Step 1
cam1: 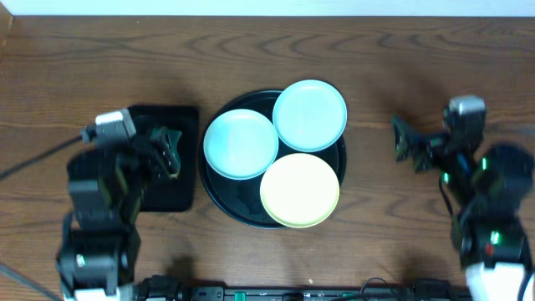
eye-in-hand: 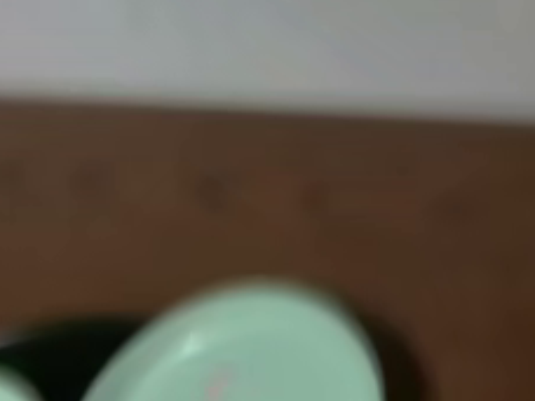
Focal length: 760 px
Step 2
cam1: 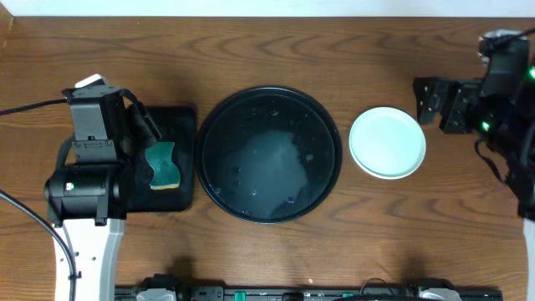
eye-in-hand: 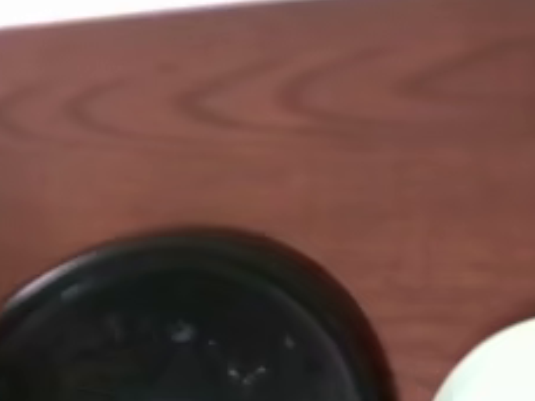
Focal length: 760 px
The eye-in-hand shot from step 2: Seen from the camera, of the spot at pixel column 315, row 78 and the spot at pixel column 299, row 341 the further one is the spot at pixel column 315, row 78.
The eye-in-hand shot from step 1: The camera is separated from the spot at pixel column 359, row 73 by sixty-one centimetres.
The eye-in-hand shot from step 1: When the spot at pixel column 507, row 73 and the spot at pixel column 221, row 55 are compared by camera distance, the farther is the spot at pixel column 221, row 55.
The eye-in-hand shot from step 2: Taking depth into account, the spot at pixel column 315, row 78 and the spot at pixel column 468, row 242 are twenty centimetres apart.
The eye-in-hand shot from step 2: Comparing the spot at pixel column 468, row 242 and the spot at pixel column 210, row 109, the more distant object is the spot at pixel column 210, row 109.
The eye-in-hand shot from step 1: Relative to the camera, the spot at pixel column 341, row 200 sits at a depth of fifty-eight centimetres.
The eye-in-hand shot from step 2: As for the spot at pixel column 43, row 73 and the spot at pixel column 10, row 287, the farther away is the spot at pixel column 43, row 73.
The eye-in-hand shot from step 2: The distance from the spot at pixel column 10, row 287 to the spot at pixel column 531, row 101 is forty-three centimetres.
